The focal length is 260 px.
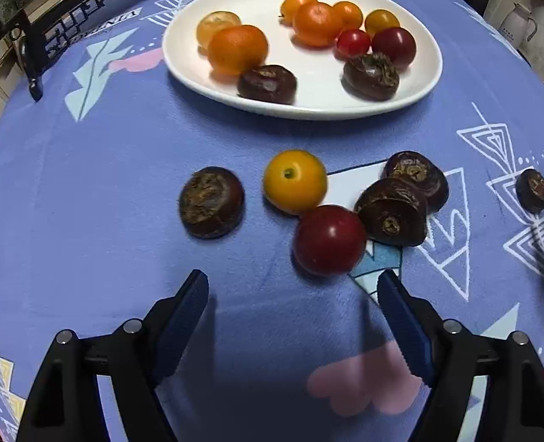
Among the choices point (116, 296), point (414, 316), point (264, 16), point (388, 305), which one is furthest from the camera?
point (264, 16)

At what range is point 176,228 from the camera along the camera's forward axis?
15.6cm

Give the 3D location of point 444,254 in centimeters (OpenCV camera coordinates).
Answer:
(11.1, 2.3, 14.3)

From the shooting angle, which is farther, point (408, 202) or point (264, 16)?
point (264, 16)

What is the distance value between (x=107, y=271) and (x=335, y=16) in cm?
26.7

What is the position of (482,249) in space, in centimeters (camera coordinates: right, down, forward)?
(14.8, 2.3, 14.0)

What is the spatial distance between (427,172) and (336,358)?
125 millimetres

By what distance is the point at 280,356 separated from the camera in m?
0.130

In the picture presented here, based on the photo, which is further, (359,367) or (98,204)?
(98,204)

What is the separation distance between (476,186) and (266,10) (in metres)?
0.277

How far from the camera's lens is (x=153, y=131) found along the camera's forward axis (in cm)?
18.2

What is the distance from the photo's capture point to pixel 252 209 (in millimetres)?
158

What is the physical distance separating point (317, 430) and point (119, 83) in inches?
12.88

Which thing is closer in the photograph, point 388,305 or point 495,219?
point 388,305

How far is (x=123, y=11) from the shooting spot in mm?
279

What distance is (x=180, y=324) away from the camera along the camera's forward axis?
0.289 ft

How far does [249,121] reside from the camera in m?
0.179

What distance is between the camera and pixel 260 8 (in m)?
0.224

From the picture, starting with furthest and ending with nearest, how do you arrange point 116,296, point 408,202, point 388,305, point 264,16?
point 264,16
point 116,296
point 408,202
point 388,305

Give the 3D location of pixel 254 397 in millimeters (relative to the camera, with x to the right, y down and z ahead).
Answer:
(-12, 99, 122)

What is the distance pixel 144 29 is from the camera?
0.790 ft

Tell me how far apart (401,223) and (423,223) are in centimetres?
1.4

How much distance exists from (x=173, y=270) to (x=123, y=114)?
149 millimetres
